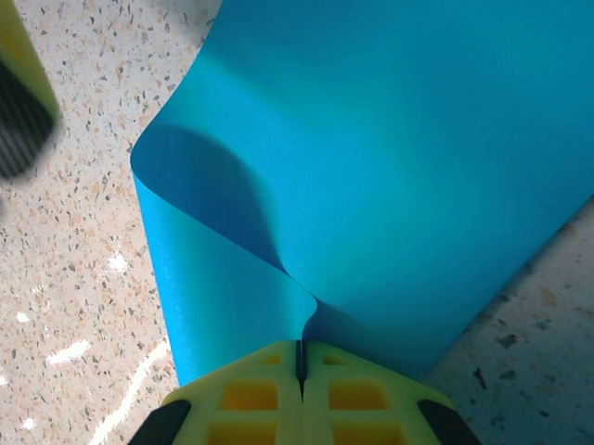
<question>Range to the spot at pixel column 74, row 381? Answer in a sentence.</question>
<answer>It's 6.0 inches away.</answer>
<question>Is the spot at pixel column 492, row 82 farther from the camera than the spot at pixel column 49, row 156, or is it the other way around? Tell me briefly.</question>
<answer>The spot at pixel column 49, row 156, by depth.</answer>
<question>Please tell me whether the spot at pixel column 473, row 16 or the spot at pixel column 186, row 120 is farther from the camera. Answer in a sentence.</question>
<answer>The spot at pixel column 186, row 120 is further.</answer>
